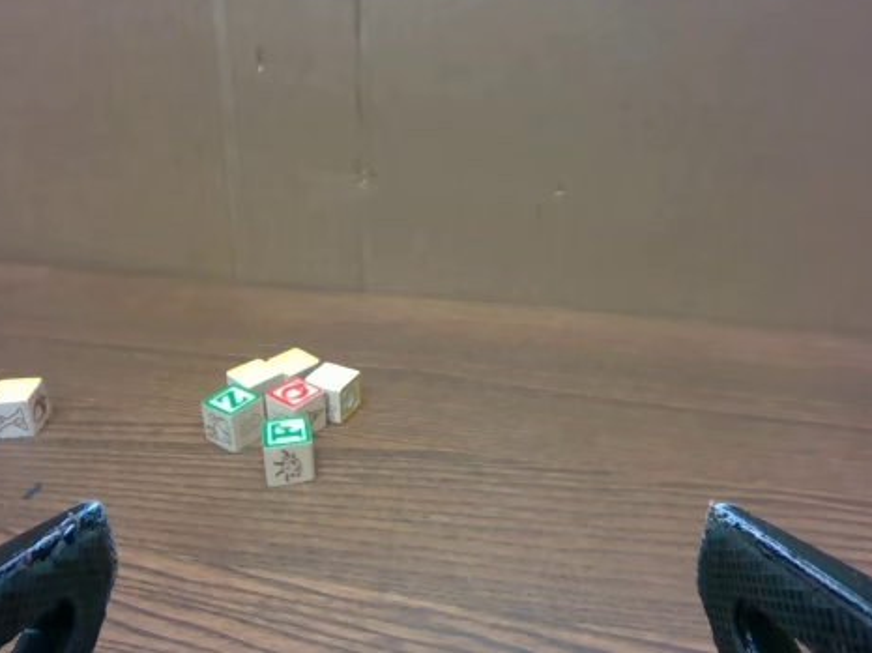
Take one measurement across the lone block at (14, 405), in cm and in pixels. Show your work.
Real span ≈ 4.2 cm
Endpoints: (13, 378), (17, 438)
Apparent span = √((17 - 13)² + (438 - 378)²) = 60 px
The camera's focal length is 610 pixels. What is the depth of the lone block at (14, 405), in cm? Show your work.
Depth = focal length × real span / apparent span = 610 × 4.2 / 60 = 42.7 cm
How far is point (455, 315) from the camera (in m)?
0.610
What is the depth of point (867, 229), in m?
0.530
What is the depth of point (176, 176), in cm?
65.3
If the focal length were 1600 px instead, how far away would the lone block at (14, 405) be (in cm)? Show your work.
Depth = focal length × real span / apparent span = 1600 × 4.2 / 60 = 112.0 cm
